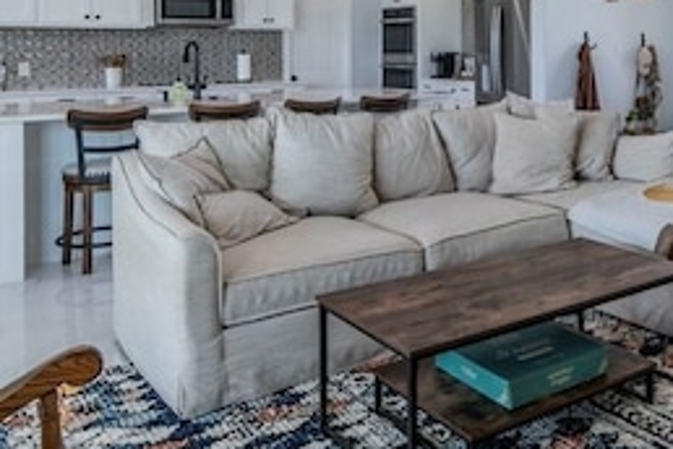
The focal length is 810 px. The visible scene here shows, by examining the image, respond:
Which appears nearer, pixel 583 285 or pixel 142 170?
pixel 583 285

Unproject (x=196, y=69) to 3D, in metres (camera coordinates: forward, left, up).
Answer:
(7.60, 1.20, 1.41)

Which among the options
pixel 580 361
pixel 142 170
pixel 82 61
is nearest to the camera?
pixel 580 361

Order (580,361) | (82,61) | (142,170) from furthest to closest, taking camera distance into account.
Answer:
(82,61) → (142,170) → (580,361)

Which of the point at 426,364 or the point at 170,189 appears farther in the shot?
the point at 170,189

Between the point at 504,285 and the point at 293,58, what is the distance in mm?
6328

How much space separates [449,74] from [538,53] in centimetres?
156

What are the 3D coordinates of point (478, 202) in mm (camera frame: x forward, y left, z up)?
(3836, -679, 105)

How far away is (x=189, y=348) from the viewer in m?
2.92

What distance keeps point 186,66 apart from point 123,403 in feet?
18.0

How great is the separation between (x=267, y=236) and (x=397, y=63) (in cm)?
550

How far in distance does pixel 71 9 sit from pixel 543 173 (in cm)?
483

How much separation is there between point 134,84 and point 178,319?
5.46m

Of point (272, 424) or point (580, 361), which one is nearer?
point (580, 361)

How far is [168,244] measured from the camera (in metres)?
2.99

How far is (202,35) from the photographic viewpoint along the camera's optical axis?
26.7ft

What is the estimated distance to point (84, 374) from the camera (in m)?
1.70

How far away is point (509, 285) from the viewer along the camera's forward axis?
8.74ft

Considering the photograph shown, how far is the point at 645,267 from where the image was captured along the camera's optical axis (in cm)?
276

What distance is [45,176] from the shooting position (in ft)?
16.8

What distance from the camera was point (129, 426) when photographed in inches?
116

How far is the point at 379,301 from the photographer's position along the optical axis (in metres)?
2.60

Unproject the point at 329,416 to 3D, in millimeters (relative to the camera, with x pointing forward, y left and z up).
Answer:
(2871, -4, -618)
